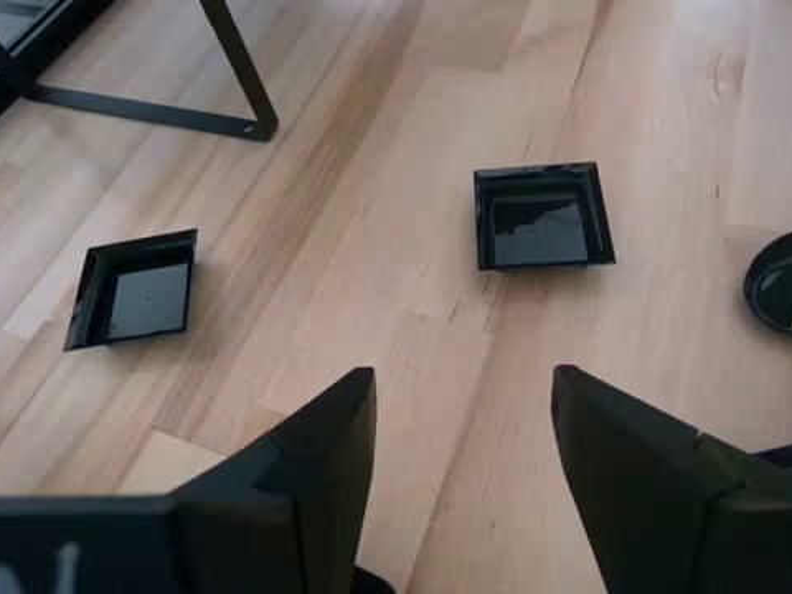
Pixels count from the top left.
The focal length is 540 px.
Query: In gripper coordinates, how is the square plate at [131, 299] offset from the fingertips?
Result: 16.3 centimeters left, then 3.9 centimeters down, then 16.8 centimeters forward
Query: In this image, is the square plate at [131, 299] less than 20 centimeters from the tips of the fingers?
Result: no
